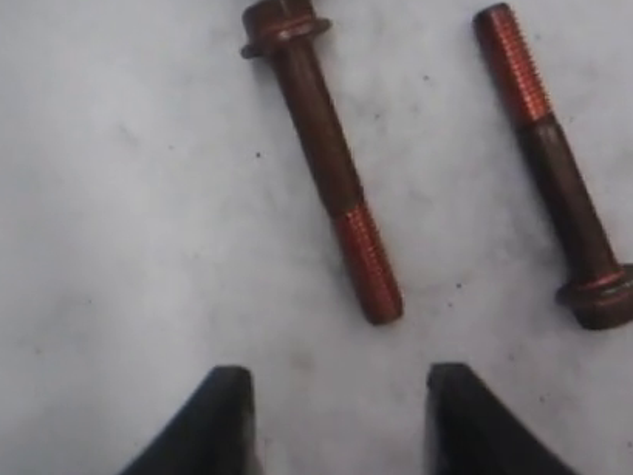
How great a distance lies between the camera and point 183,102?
168 millimetres

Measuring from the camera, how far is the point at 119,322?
17.3cm

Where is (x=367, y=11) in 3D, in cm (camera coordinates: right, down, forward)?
(1.1, -5.1, 16.8)

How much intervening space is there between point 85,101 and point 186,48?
0.082 ft

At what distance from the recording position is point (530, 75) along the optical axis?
16.3cm

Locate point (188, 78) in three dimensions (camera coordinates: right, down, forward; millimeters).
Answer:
(-28, -35, 168)

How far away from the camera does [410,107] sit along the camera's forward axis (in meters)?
0.170

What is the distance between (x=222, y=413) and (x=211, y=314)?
3.02 inches

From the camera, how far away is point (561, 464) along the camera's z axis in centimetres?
8.7

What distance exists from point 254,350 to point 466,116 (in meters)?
0.072

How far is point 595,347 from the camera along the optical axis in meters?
0.178

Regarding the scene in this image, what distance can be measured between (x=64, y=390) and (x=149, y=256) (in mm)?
36

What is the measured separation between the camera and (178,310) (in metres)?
0.174

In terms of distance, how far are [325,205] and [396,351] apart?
0.039 m

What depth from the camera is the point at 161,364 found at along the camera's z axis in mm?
175

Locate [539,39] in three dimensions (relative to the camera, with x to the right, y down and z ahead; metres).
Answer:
(0.051, -0.045, 0.170)

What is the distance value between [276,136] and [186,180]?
2.2 cm

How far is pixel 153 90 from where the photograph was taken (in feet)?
0.551
